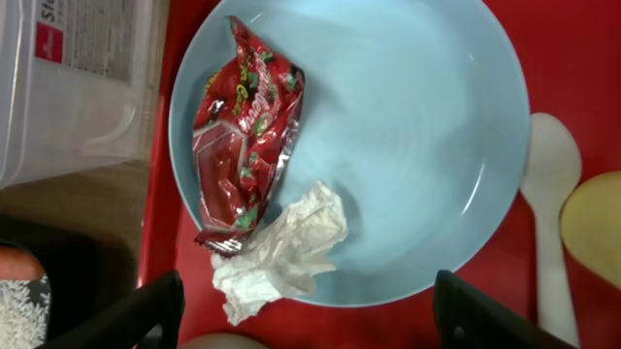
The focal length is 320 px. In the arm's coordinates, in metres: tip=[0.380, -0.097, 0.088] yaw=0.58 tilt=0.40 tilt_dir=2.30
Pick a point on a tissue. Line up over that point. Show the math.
Tissue: at (266, 275)
Spot straight below the gripper: (317, 230)
Error right in the image ≈ -0.025 m
Error up in the image ≈ -0.020 m
Image right, in the arm's axes = (cos(yaw), sin(yaw)) = (cos(0.58), sin(0.58)) = (0.836, 0.548)
Image up, in the arm's axes = (-sin(yaw), cos(yaw)) = (-0.548, 0.836)
Move = error right × image right + error up × image up = -0.025 × (0.836, 0.548) + (-0.020) × (-0.548, 0.836) = (-0.010, -0.030) m
Target = tip + move = (0.380, -0.097) + (-0.010, -0.030) = (0.370, -0.127) m
Distance to move = √((-0.010)² + (-0.030)²) = 0.032 m
Lined up before moving (within 0.02 m)? 0.032 ≥ 0.02, so no
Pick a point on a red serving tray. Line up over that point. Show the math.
Red serving tray: at (564, 32)
Spot straight below the gripper: (317, 230)
Error right in the image ≈ 0.133 m
Error up in the image ≈ 0.108 m
Image right, in the arm's axes = (cos(yaw), sin(yaw)) = (cos(0.58), sin(0.58)) = (0.836, 0.548)
Image up, in the arm's axes = (-sin(yaw), cos(yaw)) = (-0.548, 0.836)
Move = error right × image right + error up × image up = 0.133 × (0.836, 0.548) + 0.108 × (-0.548, 0.836) = (0.052, 0.163) m
Target = tip + move = (0.380, -0.097) + (0.052, 0.163) = (0.432, 0.066) m
Distance to move = √(0.052² + 0.163²) = 0.171 m
Lined up before moving (within 0.02 m)? 0.171 ≥ 0.02, so no
